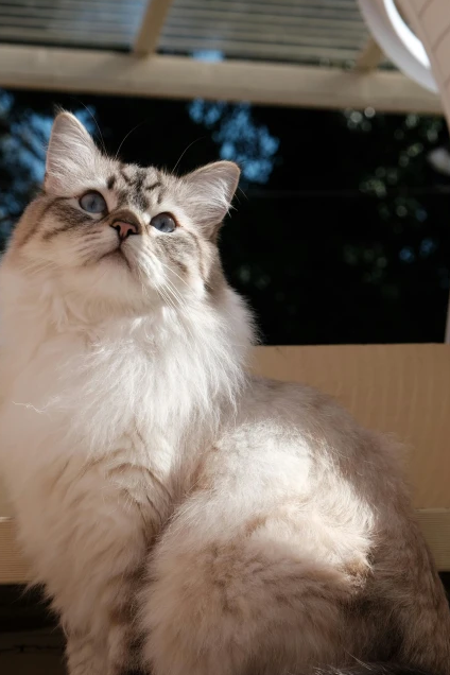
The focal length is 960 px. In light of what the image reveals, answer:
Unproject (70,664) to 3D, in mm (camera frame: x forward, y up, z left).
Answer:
(2249, -770, 363)

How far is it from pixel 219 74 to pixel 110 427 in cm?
337

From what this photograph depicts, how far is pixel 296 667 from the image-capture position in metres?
1.82

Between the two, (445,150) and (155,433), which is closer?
(155,433)

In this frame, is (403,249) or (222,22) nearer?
(222,22)

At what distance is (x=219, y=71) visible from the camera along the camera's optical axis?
5.12 metres

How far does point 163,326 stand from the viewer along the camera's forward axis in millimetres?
2389

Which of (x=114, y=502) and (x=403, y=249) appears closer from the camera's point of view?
(x=114, y=502)

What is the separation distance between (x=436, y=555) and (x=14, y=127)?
785cm

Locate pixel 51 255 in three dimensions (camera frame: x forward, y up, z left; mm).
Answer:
(2412, 206, 434)

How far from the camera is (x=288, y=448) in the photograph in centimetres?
218

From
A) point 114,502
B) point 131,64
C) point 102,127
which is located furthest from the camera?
point 102,127

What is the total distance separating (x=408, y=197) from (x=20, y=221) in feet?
23.5

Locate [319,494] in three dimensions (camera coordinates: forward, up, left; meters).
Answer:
(2.08, -0.34, -0.21)

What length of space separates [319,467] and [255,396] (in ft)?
1.06

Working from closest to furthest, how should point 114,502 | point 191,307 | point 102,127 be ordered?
1. point 114,502
2. point 191,307
3. point 102,127

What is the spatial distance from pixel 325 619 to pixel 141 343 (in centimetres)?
84

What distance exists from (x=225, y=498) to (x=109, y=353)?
48 cm

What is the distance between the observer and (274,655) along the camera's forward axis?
183cm

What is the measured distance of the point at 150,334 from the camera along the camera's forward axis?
7.79ft

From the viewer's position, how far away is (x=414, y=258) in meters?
9.33

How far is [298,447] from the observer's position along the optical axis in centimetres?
218

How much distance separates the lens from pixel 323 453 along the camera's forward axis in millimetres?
2167
